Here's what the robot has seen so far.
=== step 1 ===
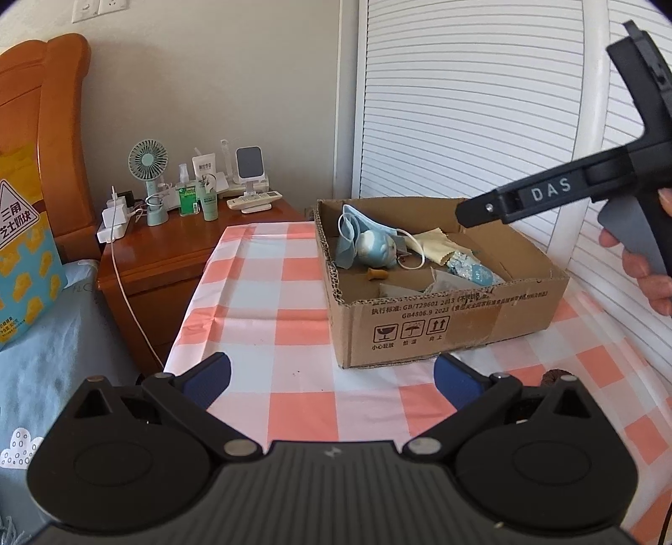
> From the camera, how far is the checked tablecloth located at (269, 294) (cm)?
37.0
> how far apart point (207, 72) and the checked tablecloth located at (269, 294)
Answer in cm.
76.9
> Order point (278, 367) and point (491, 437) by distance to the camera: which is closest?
point (491, 437)
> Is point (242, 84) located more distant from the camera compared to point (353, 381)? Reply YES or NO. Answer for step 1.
YES.
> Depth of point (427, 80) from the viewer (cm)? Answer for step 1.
66.1
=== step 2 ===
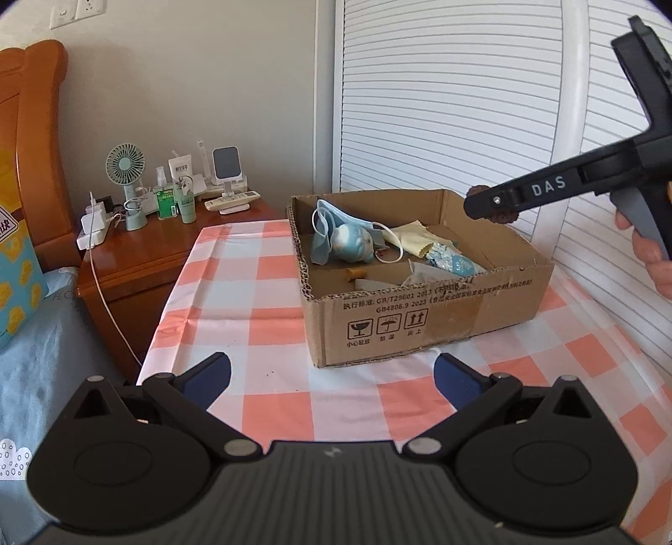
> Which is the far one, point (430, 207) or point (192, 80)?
point (192, 80)
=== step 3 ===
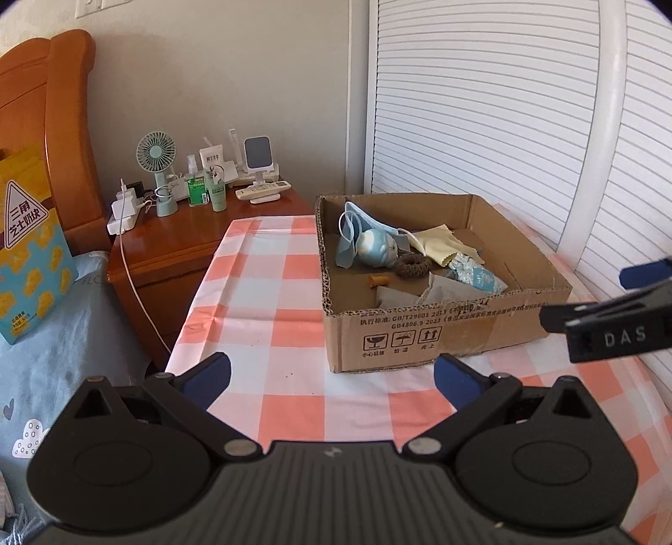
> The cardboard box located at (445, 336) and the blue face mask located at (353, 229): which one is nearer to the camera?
cardboard box
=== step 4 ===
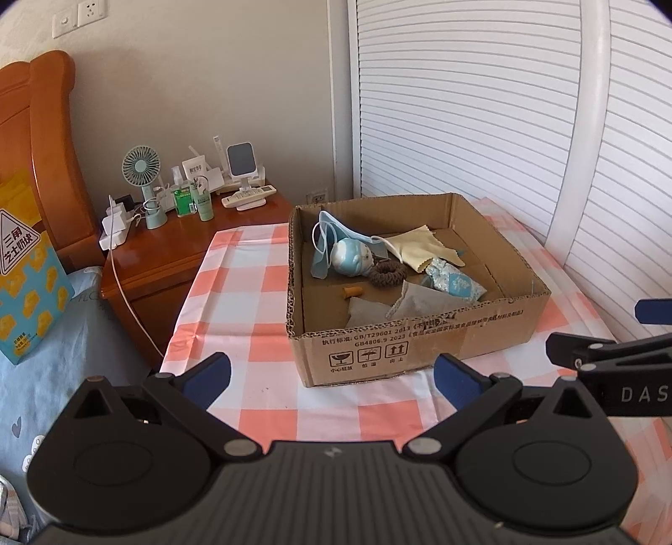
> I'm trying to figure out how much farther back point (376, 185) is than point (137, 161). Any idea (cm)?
39.0
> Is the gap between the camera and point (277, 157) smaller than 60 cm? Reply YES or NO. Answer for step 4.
NO.
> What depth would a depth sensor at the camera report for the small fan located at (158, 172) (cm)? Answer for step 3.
64.8
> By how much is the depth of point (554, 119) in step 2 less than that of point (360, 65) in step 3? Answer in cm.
46.1
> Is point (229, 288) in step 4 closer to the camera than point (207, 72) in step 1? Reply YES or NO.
YES.
